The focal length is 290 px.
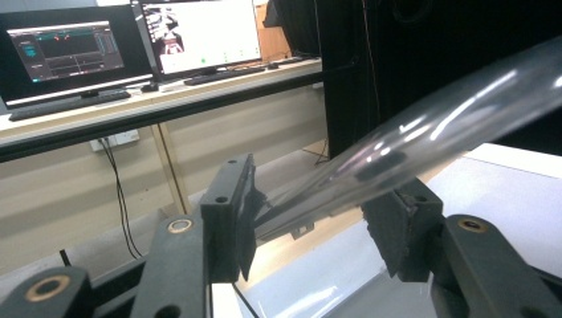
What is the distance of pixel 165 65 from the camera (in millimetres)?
1488

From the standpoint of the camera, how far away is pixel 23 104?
1.24m

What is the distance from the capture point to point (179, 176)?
135.9 centimetres

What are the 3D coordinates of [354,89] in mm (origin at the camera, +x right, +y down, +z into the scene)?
(340, -326, 1339)

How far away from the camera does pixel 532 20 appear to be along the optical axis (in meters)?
0.92

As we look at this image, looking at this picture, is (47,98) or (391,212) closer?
(391,212)

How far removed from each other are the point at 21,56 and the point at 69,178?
588 mm

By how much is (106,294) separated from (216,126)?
1381 millimetres

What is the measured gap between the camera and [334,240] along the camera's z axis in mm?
317

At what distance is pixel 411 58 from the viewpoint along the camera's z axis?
4.206 feet

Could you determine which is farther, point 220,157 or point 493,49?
point 220,157

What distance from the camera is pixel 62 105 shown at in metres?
1.25

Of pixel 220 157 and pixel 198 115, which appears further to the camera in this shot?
pixel 220 157

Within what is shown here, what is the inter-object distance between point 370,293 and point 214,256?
221 millimetres

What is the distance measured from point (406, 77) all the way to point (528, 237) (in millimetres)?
1202

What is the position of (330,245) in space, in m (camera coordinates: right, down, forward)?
(0.053, 0.093, 0.311)

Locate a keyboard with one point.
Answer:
(225, 72)

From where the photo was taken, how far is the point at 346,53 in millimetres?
1277
